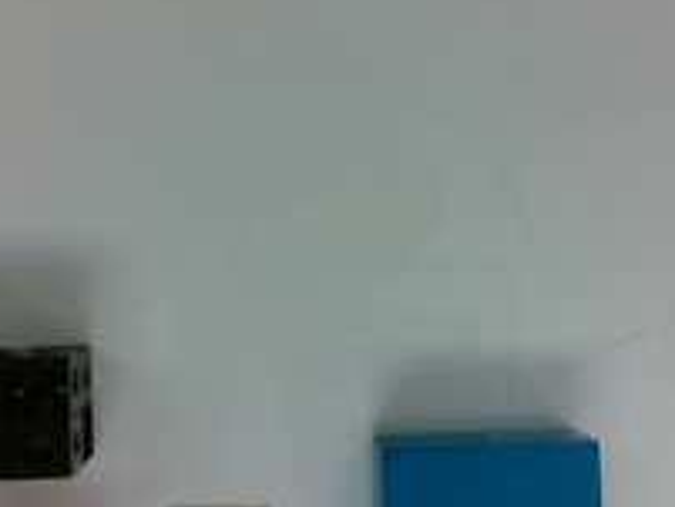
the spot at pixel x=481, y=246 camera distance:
0.358 m
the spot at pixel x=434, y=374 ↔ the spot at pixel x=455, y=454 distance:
0.037 m
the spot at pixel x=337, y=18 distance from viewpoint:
0.355 m
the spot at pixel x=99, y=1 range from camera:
0.351 m
